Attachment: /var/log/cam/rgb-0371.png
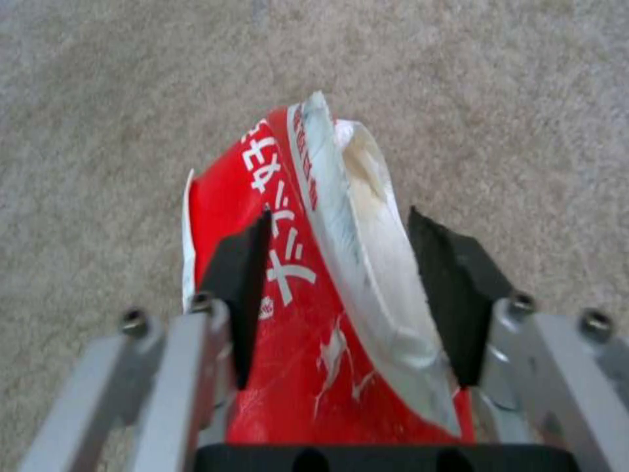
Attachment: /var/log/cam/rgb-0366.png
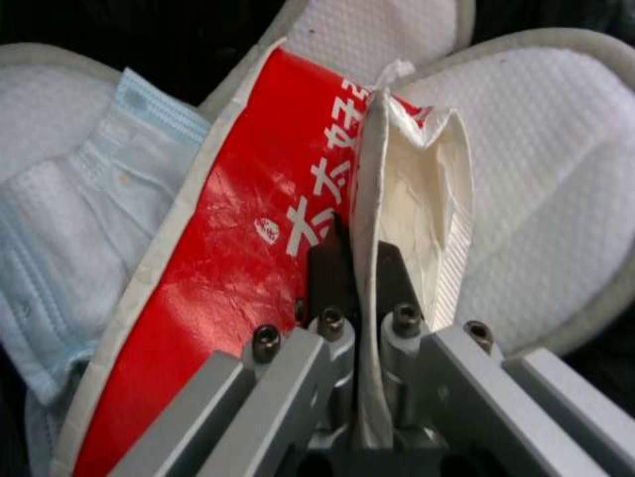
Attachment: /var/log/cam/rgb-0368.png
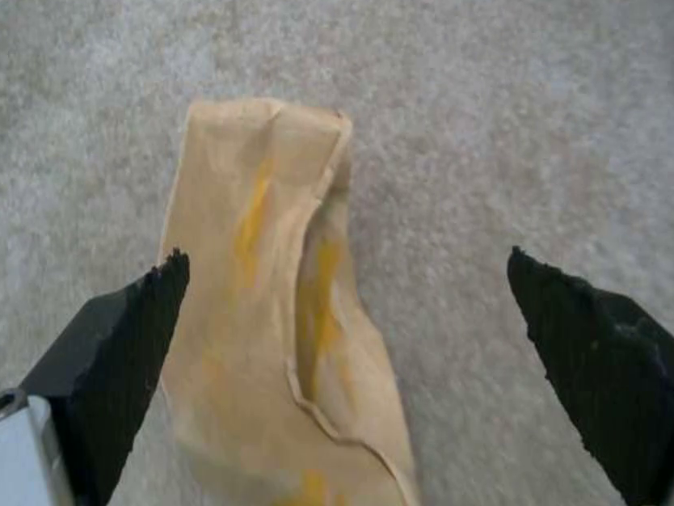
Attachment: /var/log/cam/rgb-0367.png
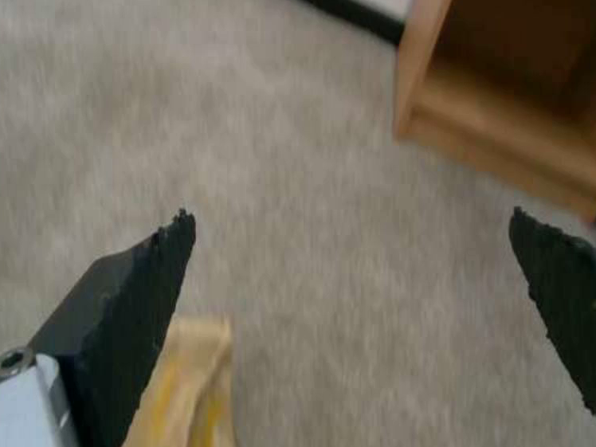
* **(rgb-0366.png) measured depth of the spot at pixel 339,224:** 0.14 m
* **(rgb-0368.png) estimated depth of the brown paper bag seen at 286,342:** 0.18 m
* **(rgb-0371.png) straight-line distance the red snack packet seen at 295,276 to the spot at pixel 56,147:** 0.22 m
